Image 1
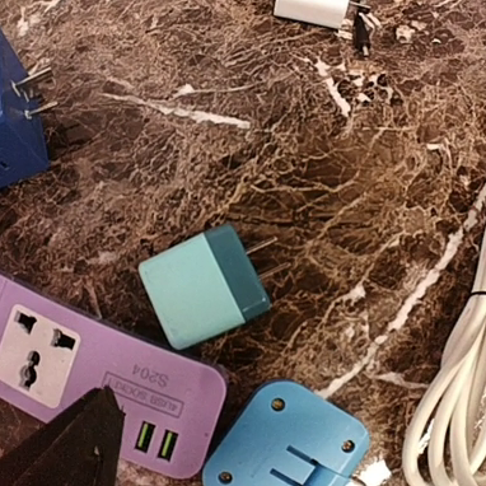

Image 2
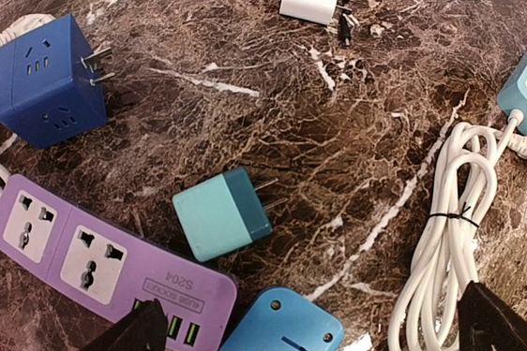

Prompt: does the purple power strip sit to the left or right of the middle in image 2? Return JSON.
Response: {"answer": "left"}

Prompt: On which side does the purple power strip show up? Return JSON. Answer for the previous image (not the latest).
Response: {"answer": "left"}

